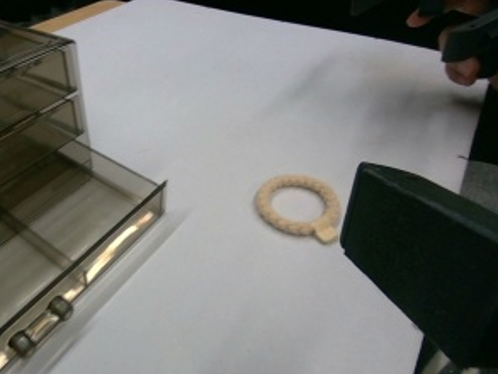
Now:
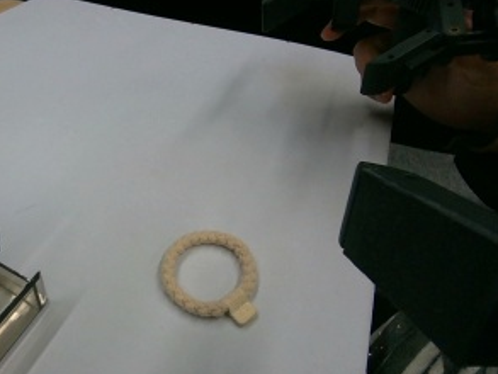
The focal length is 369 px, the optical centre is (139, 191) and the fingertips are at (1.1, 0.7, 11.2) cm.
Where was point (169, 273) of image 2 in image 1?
[264, 200]
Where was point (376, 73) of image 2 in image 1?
[456, 43]
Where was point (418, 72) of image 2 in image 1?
out of view
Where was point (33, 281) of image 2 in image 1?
[161, 186]
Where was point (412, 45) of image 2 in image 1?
[493, 16]
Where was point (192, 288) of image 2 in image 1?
[284, 213]
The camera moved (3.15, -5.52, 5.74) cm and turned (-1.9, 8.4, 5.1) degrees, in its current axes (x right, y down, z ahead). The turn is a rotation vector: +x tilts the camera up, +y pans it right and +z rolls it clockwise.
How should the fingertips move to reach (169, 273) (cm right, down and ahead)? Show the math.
Match in image 1: (264, 200)
Lens distortion: small
Without the rotation = (264, 200) rotated by (1.9, -8.4, -5.1) degrees = (206, 179)
Parallax in y = 179 - 273 = -94 px
Pixels from centre = 179 - 191 = -12 px
Depth = (focal length * move down - pixels from centre * move ahead) / parallax = (369 * (-5.52) - (-12) * 5.74) / (-94) = (-2036.88 - (-68.88)) / (-94) = -1968 / (-94) = 20.9 cm
Right of the camera = (x - centre x) * depth / focal length = (169 - 139) * 20.9 / 369 = 1.7 cm
Down from the camera = (y - centre y) * depth / focal length = (273 - 191) * 20.9 / 369 = 4.6 cm
From the fingertips = (right, down, depth) - fingertips = (1.7, 4.6, 20.9) - (1.1, 0.7, 11.2) = (0.6, 3.9, 9.7) cm
If I closed now, would that point be between the fingertips? no
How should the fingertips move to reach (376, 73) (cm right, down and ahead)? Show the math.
Match in image 1: (456, 43)
Lens distortion: small
Without the rotation = (456, 43) rotated by (1.9, -8.4, -5.1) degrees = (363, 21)
Parallax in y = 21 - 73 = -52 px
Pixels from centre = 21 - 191 = -170 px
Depth = (focal length * move down - pixels from centre * move ahead) / parallax = (369 * (-5.52) - (-170) * 5.74) / (-52) = (-2036.88 - (-975.8)) / (-52) = -1061.08 / (-52) = 20.4 cm
Right of the camera ≈ 13.3 cm
Down from the camera ≈ -6.6 cm
From the fingertips = (right, down, depth) - fingertips = (13.3, -6.6, 20.4) - (1.1, 0.7, 11.2) = (12.2, -7.3, 9.2) cm
If I closed now, would that point be between the fingertips? no
